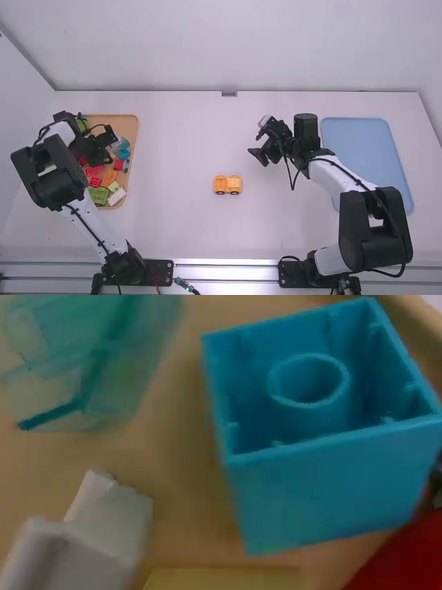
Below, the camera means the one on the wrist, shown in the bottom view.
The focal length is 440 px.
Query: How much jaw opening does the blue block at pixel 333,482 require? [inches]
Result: Looks like 1.3 inches.
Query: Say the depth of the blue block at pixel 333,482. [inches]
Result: Roughly 2.7 inches.
